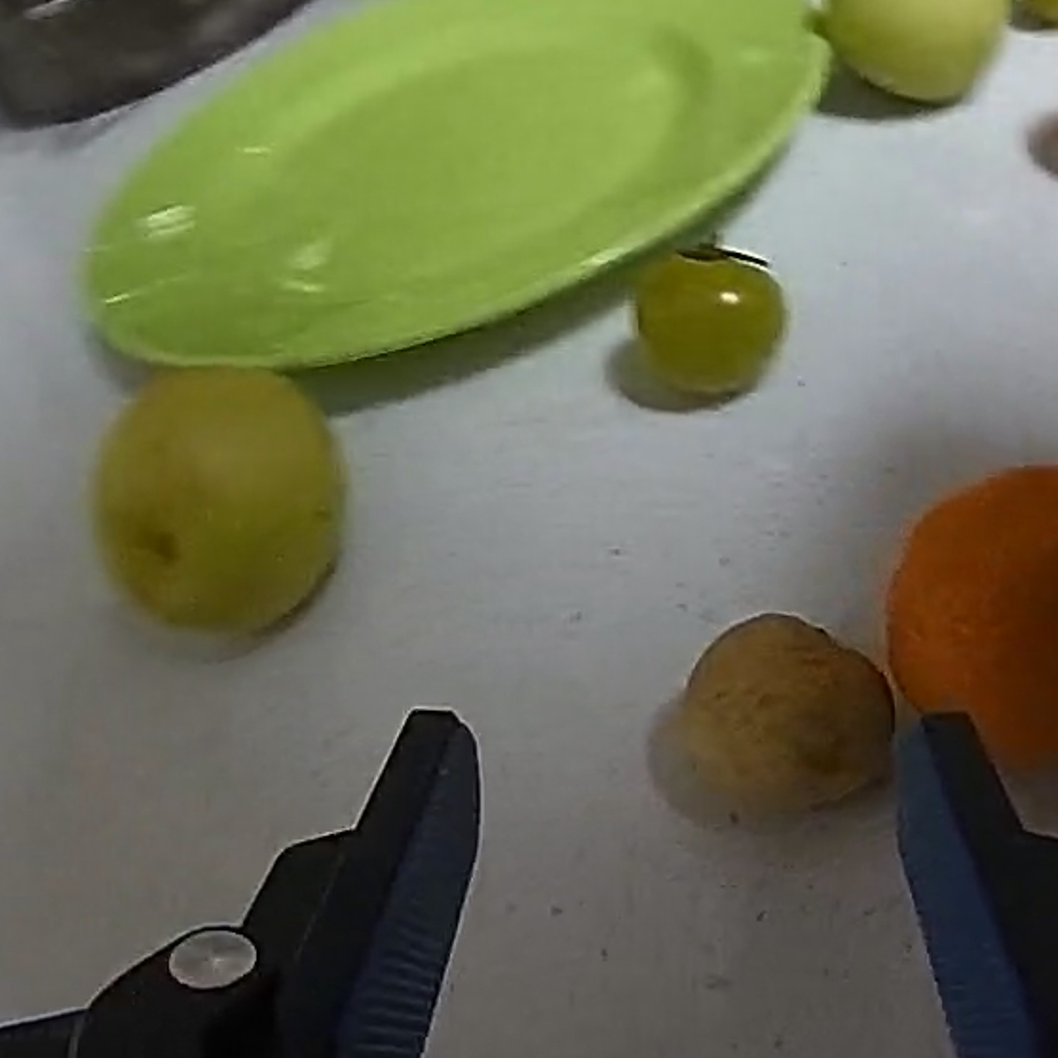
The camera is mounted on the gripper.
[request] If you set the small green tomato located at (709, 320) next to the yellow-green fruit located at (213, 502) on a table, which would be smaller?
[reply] the small green tomato
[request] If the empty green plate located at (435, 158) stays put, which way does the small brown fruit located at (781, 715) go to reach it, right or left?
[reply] left
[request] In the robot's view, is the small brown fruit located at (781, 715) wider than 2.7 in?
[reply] no
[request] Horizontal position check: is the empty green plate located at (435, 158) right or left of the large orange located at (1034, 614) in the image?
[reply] left
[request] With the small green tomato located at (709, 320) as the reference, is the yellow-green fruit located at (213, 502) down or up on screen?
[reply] down
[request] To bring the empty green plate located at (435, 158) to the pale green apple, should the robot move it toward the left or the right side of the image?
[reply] right
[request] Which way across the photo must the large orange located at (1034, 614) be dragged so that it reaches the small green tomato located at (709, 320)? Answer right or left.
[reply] left
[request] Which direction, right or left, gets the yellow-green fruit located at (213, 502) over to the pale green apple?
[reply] right
